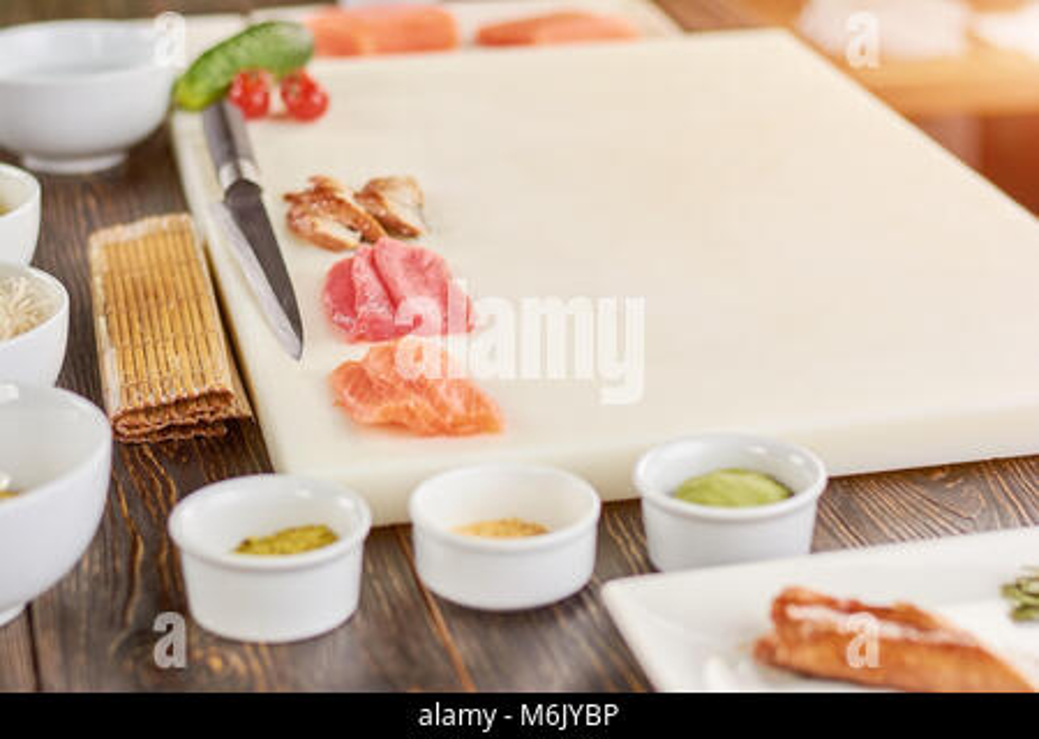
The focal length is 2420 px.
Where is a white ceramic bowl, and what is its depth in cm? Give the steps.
Position in the image: (271, 578)
Endpoints: (181, 555), (361, 560)
Apparent size = sqrt((361 - 181)^2 + (560 - 555)^2) = 180 px
Actual size: about 7.9 cm
Distance = focal length * actual size / apparent size = 2420 * 7.9 / 180 = 106.2 cm
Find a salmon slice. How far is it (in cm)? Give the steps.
Position in the image: (414, 391)
Endpoints: (333, 372), (499, 414)
Apparent size = sqrt((499 - 333)^2 + (414 - 372)^2) = 171 px
Actual size: about 8.3 cm
Distance = focal length * actual size / apparent size = 2420 * 8.3 / 171 = 117.5 cm
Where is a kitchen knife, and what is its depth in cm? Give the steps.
Position in the image: (252, 222)
Endpoints: (215, 102), (294, 356)
Apparent size = sqrt((294 - 215)^2 + (356 - 102)^2) = 266 px
Actual size: about 15.4 cm
Distance = focal length * actual size / apparent size = 2420 * 15.4 / 266 = 140.1 cm
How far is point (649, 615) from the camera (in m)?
1.038
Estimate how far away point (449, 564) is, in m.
1.073
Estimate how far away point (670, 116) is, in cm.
161.5
